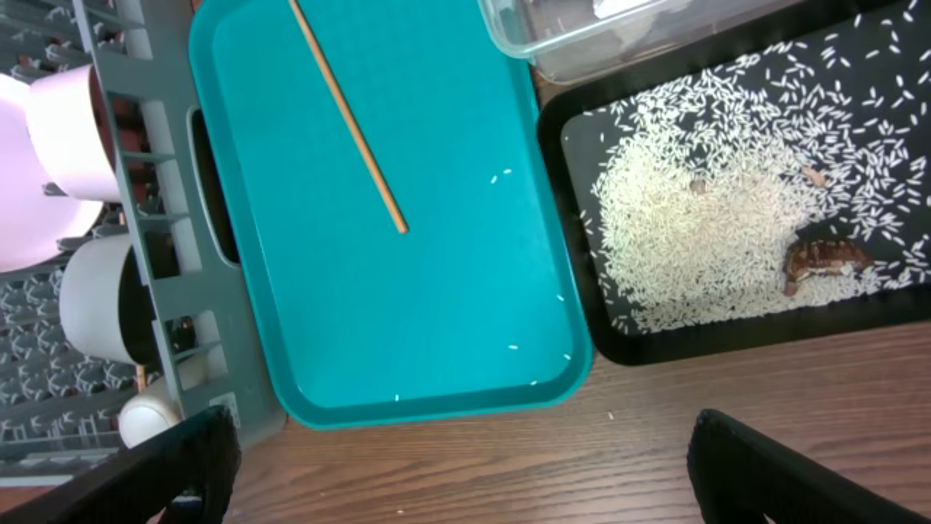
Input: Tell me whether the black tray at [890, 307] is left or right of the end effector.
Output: right
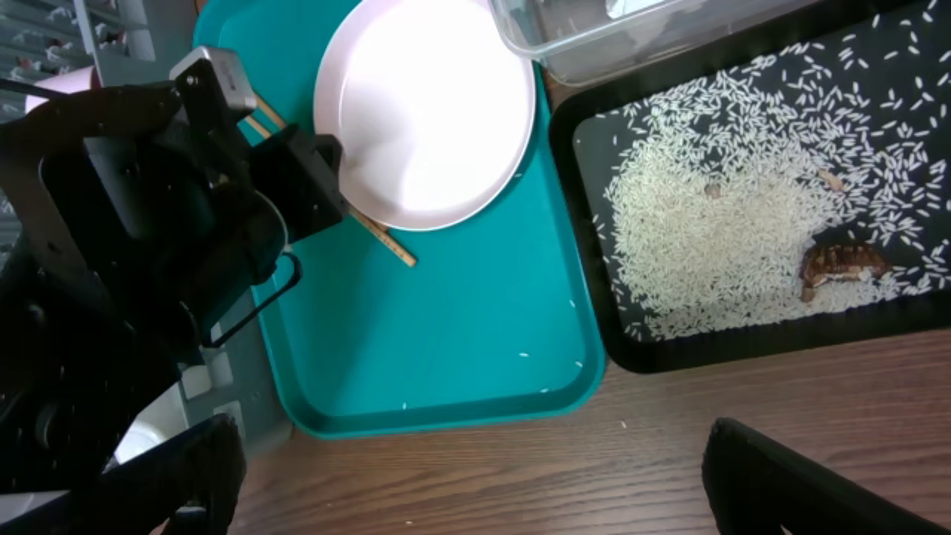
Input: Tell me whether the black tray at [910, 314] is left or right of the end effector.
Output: right
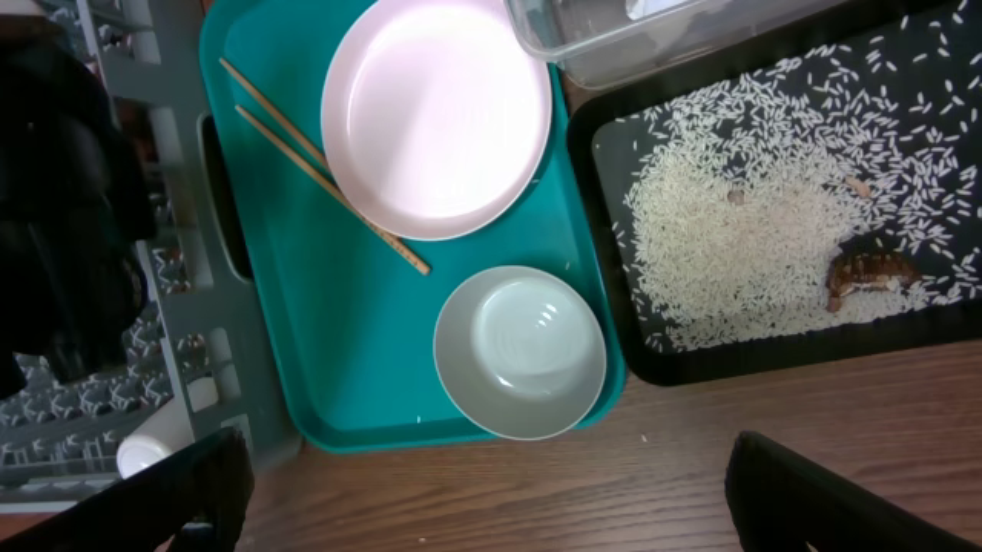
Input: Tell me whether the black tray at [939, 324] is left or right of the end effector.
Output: right
